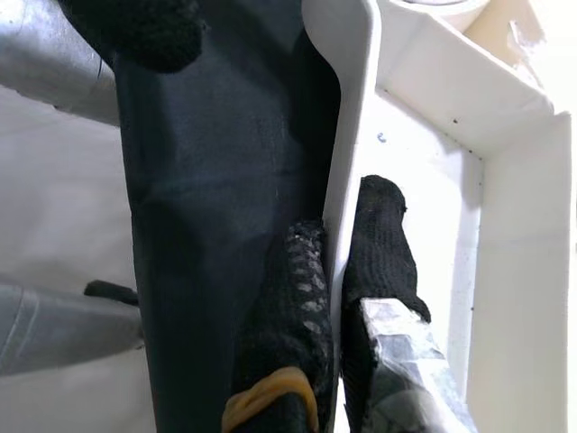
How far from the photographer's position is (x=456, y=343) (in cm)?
18.3

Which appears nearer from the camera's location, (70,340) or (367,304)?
(367,304)

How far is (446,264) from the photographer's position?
0.190 meters

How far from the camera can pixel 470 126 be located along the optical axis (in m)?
0.200

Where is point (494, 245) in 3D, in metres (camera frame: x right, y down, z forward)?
(0.111, 0.018, 0.196)

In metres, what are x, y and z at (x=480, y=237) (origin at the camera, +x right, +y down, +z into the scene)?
(0.108, 0.014, 0.205)

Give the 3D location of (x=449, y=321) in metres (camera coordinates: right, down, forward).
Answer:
(0.080, 0.055, 0.182)

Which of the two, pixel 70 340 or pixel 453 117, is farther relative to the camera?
pixel 70 340

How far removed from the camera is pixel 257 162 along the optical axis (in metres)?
0.137

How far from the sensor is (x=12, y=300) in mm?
319

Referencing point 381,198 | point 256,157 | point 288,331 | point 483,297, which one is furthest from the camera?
point 483,297

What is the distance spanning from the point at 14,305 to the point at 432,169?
0.359m

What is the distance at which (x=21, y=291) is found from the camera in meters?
0.334

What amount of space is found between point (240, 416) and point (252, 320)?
14mm

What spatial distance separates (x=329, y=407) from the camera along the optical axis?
0.198 ft

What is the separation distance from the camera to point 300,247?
7.0 cm

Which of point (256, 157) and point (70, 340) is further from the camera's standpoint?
point (70, 340)

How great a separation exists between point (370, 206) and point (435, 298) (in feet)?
0.412

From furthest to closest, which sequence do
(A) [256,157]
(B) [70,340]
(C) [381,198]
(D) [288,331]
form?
1. (B) [70,340]
2. (A) [256,157]
3. (C) [381,198]
4. (D) [288,331]

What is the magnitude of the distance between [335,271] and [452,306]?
0.141 meters

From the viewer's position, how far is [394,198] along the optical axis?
0.082m
